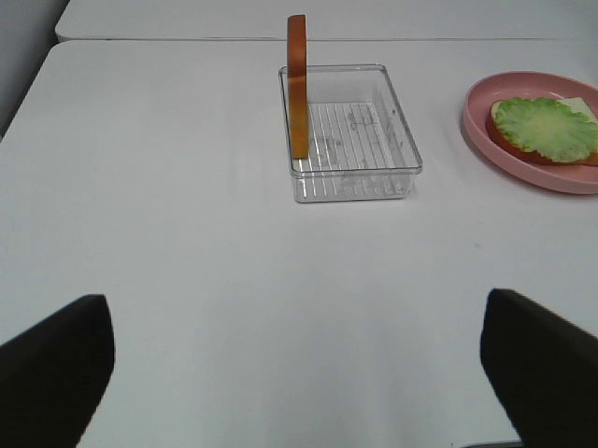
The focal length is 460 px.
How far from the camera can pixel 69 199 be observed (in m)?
0.47

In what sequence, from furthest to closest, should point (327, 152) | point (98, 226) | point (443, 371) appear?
point (327, 152) → point (98, 226) → point (443, 371)

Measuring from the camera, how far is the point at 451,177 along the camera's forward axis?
0.51 m

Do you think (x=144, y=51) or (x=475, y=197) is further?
(x=144, y=51)

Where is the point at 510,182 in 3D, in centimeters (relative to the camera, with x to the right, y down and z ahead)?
(23.5, -2.3, 51.3)

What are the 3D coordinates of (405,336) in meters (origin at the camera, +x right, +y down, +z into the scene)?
(0.090, 0.110, 0.383)

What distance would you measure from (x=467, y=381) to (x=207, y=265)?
23.6 cm

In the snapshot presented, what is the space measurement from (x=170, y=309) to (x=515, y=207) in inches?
14.17

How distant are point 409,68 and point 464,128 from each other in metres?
0.14

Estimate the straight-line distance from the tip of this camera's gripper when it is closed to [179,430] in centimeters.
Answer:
25.6

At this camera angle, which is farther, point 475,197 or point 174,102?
point 174,102

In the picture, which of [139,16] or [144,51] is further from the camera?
[139,16]

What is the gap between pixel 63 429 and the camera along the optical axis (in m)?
0.10

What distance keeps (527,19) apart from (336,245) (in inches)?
23.37

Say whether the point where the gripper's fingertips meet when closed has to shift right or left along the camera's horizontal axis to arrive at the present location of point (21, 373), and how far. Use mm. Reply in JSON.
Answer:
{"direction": "left", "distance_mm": 49}

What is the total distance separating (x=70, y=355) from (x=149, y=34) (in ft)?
2.22

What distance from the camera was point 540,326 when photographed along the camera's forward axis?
0.10 meters

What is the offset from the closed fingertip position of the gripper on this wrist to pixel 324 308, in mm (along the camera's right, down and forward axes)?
(24, 59, 276)

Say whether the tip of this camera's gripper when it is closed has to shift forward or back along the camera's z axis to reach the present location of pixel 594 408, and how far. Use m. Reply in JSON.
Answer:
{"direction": "back", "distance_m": 0.040}

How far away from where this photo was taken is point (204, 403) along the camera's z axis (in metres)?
0.34

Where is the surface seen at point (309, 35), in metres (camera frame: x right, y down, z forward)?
(0.019, -0.257, 0.709)

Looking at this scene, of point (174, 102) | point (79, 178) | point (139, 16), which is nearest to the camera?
point (79, 178)

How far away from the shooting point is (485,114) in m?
0.58

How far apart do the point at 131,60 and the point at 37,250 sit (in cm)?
32.5

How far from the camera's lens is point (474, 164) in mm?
530

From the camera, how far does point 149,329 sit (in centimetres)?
37.7

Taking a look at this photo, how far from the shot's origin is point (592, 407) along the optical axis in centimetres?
8.1
